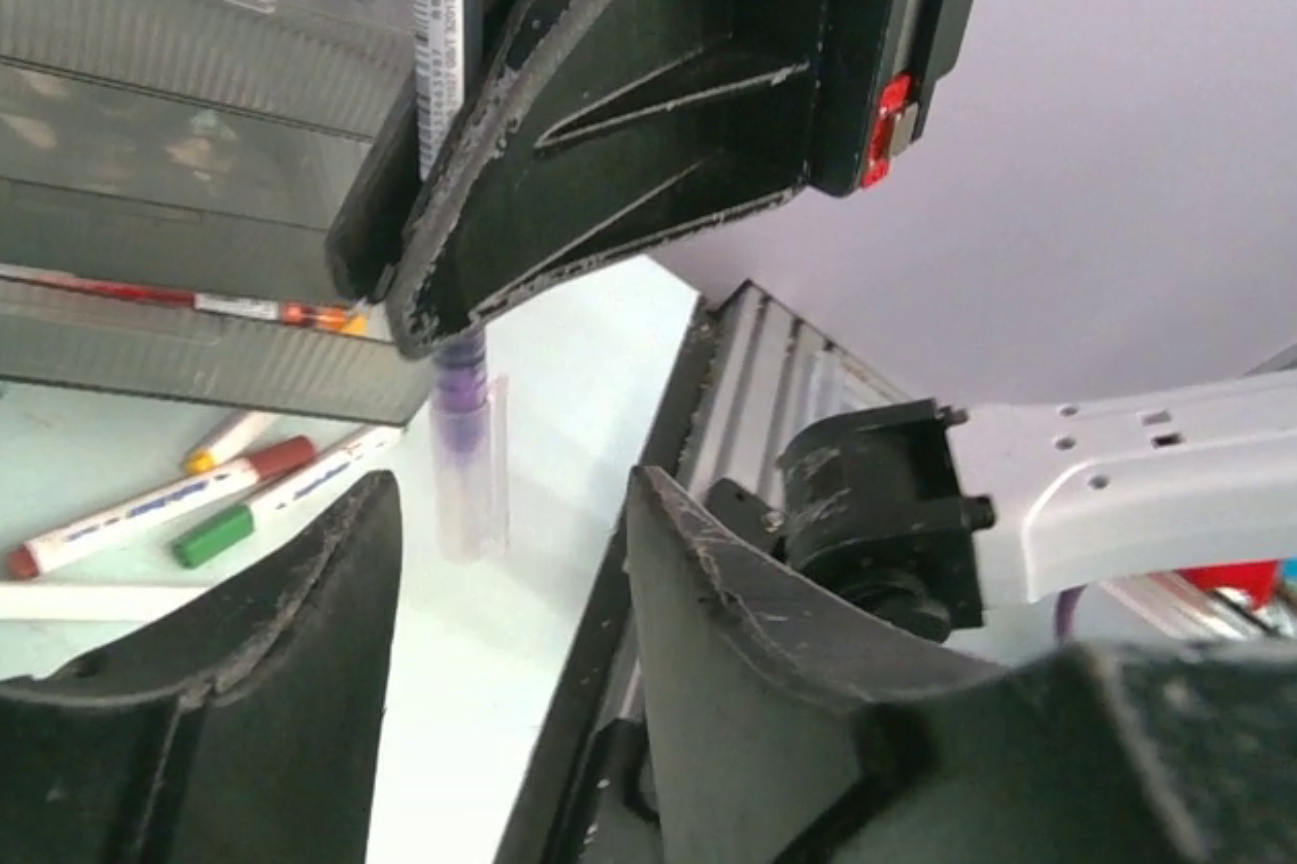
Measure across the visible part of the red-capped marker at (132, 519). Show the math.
Physical size ≈ 12.1 cm
Opposite edges: (8, 569), (314, 446)
Apparent size = sqrt((314 - 8)^2 + (569 - 446)^2) = 330 px
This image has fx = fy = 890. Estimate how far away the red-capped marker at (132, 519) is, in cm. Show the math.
Distance from the camera = focal length * physical size / apparent size = 890 * 12.1 / 330 = 32.6 cm
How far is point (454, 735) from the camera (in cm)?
34.0
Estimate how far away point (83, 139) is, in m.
0.327
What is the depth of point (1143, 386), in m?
0.612
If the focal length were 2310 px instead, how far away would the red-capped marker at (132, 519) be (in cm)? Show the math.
Distance from the camera = focal length * physical size / apparent size = 2310 * 12.1 / 330 = 84.7 cm
